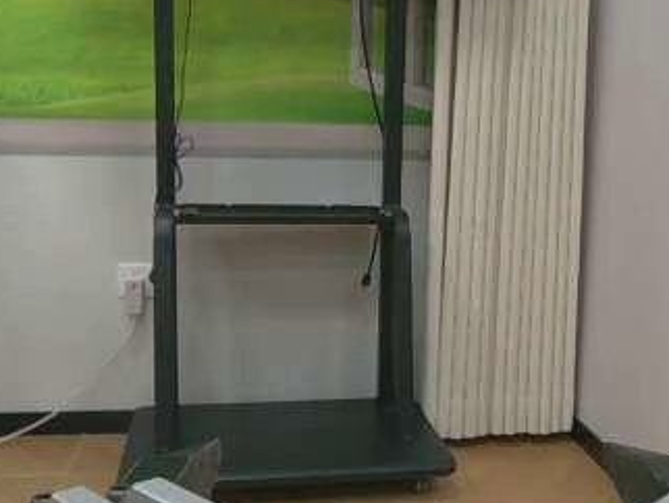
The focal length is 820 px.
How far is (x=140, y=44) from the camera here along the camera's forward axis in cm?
192.2

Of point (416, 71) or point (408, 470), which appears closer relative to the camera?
point (408, 470)

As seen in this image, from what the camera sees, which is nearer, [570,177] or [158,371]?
[158,371]

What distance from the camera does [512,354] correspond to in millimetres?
1997

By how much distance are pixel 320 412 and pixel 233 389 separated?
0.821 feet

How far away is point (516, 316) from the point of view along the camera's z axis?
198.1cm

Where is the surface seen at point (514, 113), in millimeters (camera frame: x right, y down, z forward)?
(421, -323, 1895)

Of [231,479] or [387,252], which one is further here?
[387,252]

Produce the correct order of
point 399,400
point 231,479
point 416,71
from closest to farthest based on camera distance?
point 231,479 → point 399,400 → point 416,71

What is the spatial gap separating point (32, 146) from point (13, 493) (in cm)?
78.6

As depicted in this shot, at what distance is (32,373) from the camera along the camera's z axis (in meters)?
2.037

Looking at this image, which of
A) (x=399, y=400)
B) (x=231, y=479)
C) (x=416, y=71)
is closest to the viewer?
(x=231, y=479)

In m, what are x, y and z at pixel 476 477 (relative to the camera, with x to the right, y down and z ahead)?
(0.329, 0.523, 1.854)

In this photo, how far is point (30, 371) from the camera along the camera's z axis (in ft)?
6.677

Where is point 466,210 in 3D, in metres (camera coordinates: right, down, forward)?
(0.313, -0.095, 1.924)

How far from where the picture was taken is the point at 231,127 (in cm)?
197.9

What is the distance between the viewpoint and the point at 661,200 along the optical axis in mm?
1636

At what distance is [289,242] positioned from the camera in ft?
6.702

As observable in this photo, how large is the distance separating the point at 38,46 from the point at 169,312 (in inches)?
27.49

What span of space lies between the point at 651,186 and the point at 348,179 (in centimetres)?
72.2

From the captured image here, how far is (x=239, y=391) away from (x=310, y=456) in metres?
0.404

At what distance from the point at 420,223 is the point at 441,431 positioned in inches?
20.59

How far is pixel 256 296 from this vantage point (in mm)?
2059
